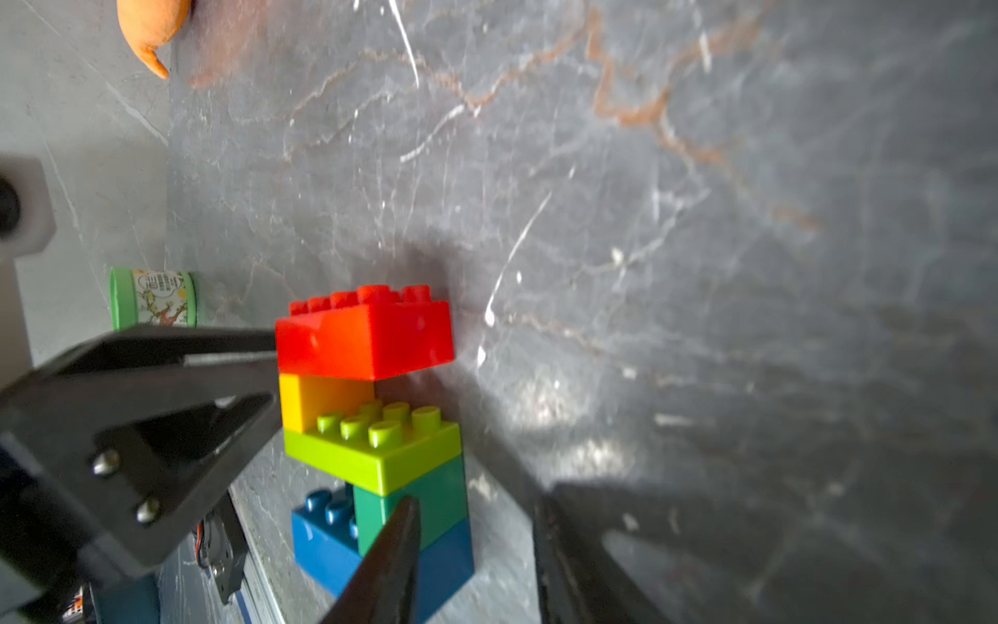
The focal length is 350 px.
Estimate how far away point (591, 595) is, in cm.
6.1
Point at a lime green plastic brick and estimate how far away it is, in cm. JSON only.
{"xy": [376, 451], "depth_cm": 9.8}
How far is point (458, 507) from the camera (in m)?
0.11
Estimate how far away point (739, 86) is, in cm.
6.3
